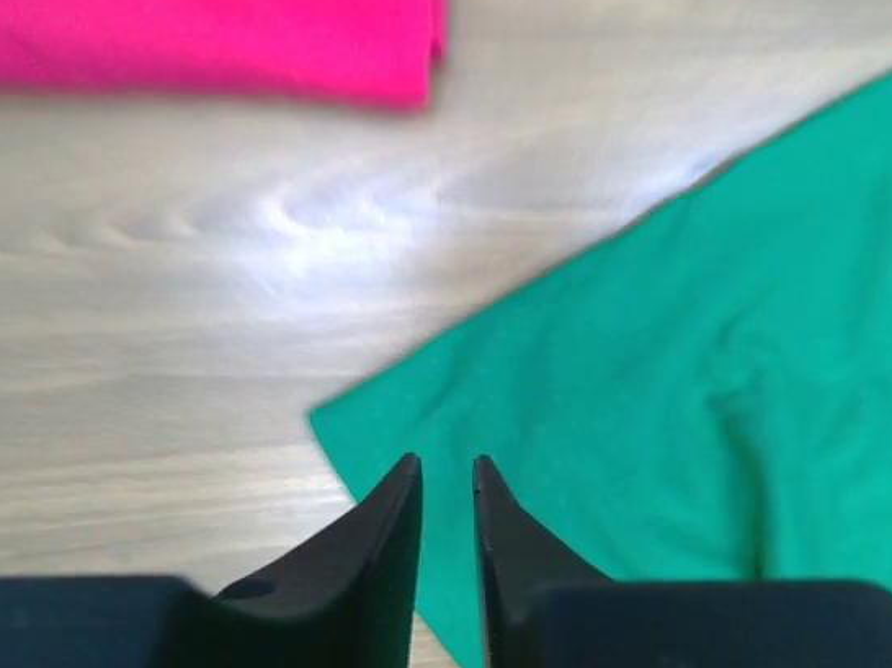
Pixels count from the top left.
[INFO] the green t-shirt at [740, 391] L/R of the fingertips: right
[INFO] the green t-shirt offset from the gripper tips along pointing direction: 0.078 m
